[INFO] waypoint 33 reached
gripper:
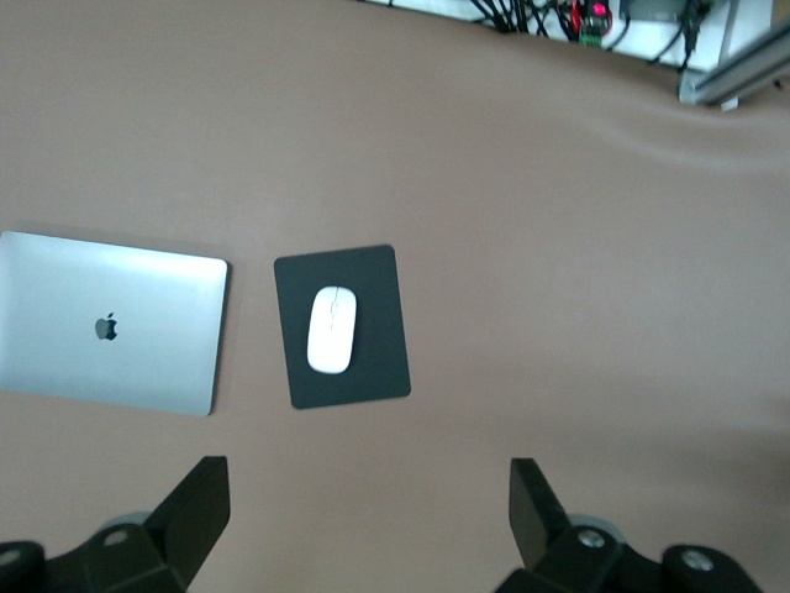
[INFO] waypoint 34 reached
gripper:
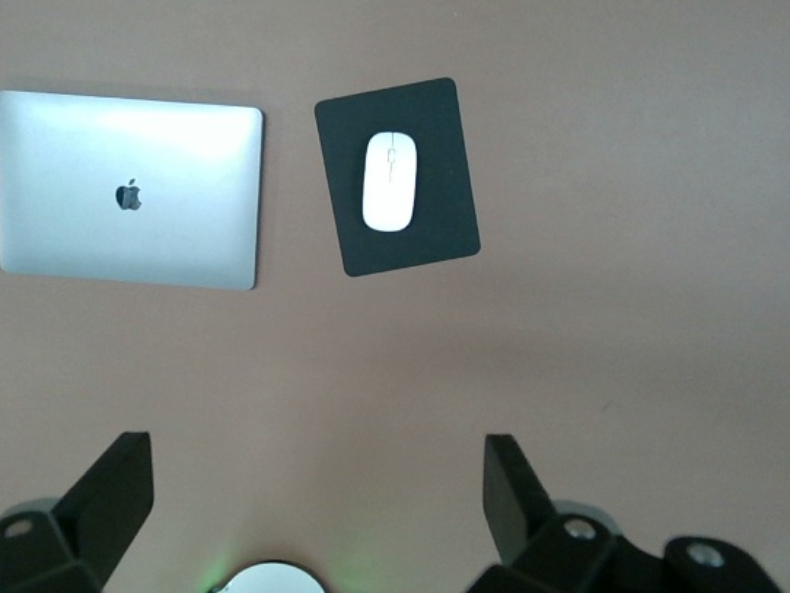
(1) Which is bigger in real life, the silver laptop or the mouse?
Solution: The silver laptop.
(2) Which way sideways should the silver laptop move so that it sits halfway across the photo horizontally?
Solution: Right.
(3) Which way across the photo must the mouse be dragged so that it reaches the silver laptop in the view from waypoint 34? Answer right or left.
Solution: Left.
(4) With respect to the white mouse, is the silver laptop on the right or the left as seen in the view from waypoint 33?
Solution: Left.
